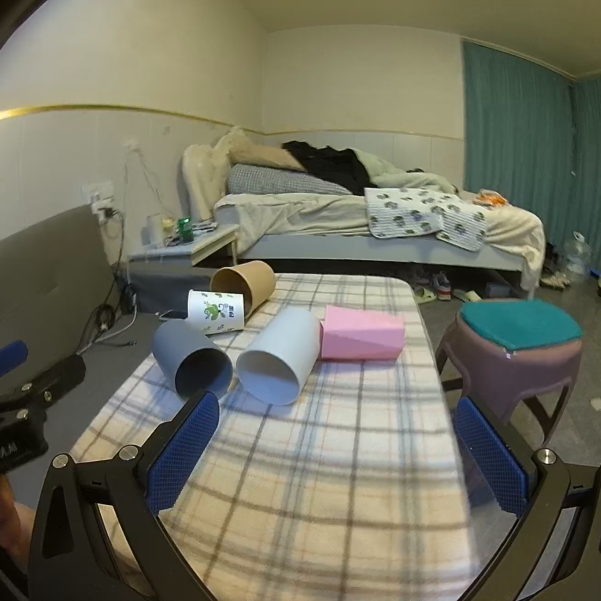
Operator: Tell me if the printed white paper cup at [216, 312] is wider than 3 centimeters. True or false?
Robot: True
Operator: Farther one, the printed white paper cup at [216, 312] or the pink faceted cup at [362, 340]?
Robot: That would be the printed white paper cup.
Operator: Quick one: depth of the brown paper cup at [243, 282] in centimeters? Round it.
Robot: That's 45 centimeters.
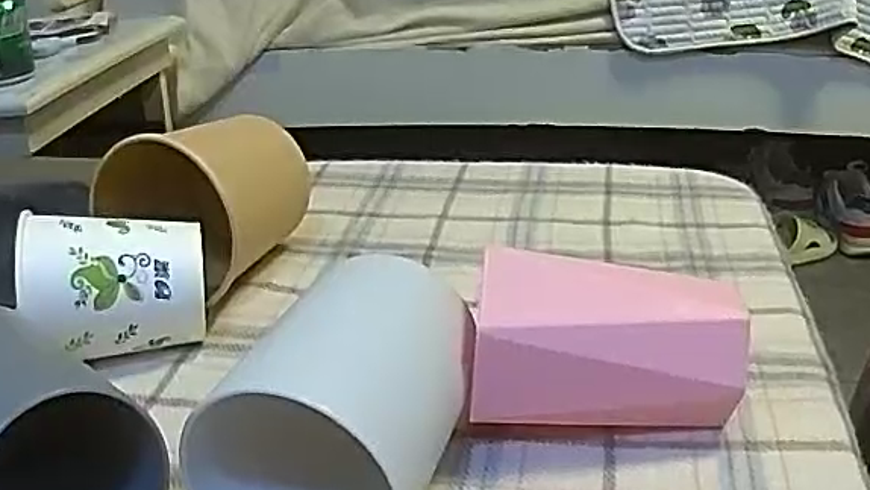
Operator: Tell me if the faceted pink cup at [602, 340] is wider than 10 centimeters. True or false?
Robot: False
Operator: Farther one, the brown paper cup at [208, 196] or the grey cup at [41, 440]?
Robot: That would be the brown paper cup.
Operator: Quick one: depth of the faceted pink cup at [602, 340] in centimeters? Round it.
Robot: That's 32 centimeters.
